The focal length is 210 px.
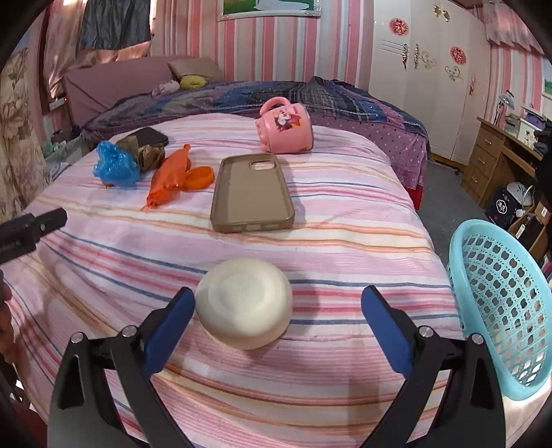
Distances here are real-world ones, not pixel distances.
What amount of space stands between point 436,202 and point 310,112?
1112 millimetres

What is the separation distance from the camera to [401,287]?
13.1 centimetres

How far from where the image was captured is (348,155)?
0.966 ft

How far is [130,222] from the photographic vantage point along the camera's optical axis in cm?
18.4

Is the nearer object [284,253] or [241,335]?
[241,335]

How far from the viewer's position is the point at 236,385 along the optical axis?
0.09m

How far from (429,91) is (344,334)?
8.139 feet

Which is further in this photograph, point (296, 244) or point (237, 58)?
point (237, 58)

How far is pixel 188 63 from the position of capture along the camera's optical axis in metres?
1.83

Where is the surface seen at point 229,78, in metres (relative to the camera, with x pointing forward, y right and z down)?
(2.280, -0.625, -1.966)

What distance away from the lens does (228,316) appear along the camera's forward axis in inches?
4.04

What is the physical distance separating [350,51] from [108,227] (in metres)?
2.87

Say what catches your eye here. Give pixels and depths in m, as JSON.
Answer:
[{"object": "white foam bowl", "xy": [243, 302], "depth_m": 0.109}]

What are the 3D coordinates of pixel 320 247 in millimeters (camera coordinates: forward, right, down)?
(165, 35, 17)

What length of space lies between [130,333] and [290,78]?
2854 millimetres

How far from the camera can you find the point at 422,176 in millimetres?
738

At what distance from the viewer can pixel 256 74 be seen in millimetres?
2207

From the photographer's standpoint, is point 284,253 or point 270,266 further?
point 284,253
